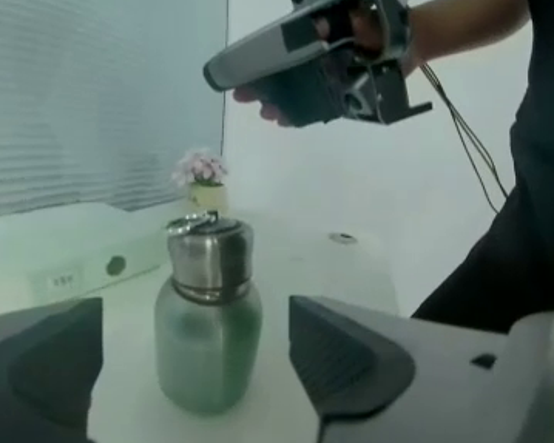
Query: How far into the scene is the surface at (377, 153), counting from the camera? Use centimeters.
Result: 76.3 cm.
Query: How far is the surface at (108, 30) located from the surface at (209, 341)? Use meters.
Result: 0.645 m.
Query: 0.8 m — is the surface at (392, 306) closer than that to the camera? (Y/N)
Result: Y.
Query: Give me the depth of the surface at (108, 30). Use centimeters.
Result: 33.0 cm.
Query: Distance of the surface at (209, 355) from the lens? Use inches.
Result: 4.8 in.
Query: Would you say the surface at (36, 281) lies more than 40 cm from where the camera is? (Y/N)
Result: N.
